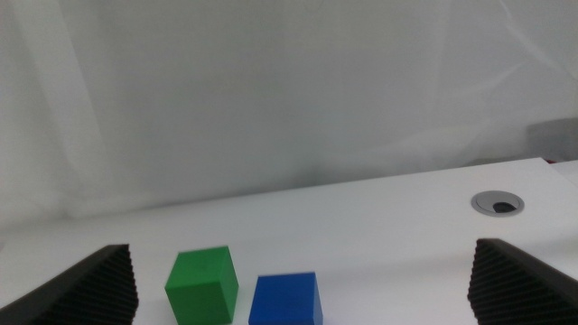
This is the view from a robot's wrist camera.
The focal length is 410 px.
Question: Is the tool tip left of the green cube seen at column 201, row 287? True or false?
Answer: False

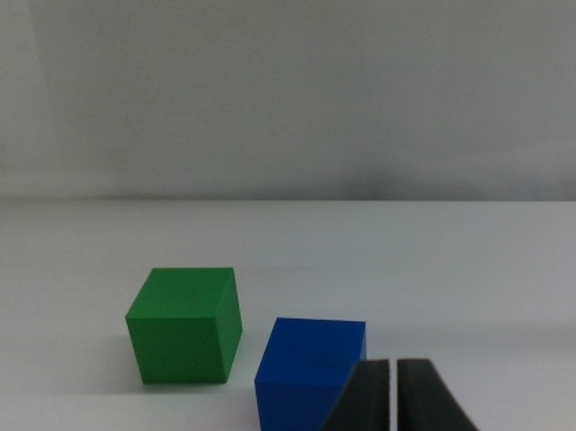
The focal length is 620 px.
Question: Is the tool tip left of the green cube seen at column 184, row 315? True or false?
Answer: False

